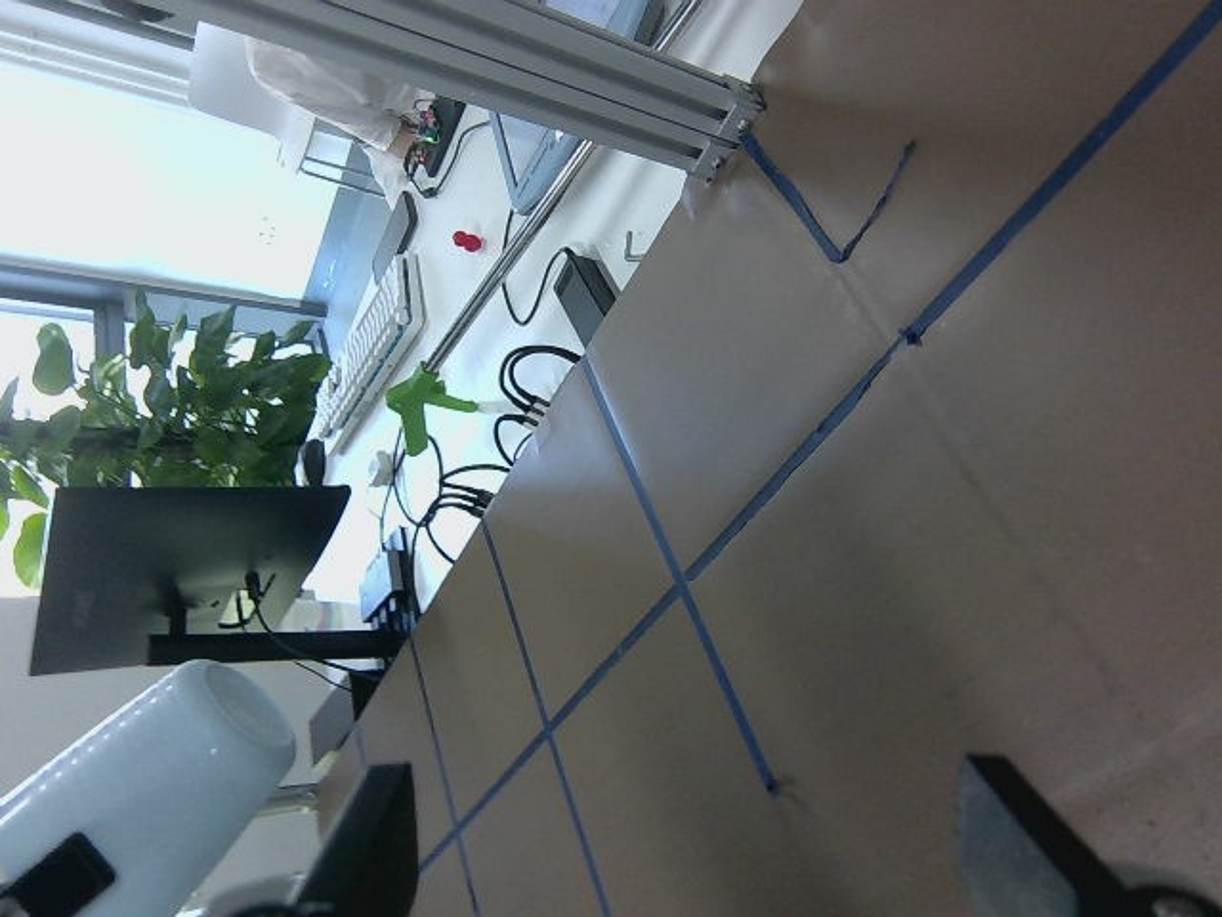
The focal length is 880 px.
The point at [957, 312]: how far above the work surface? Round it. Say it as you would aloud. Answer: Zero centimetres.
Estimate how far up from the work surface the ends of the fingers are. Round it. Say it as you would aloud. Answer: Thirty-two centimetres.
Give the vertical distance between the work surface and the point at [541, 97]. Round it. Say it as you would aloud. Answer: Sixteen centimetres.
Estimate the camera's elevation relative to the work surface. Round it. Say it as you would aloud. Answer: Forty-one centimetres.
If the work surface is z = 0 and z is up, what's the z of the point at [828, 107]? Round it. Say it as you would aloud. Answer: Zero centimetres.
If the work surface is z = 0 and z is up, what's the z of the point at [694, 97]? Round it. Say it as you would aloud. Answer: Five centimetres.
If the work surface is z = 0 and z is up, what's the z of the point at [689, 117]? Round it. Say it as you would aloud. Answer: Five centimetres.
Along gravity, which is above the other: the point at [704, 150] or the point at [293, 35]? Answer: The point at [293, 35].
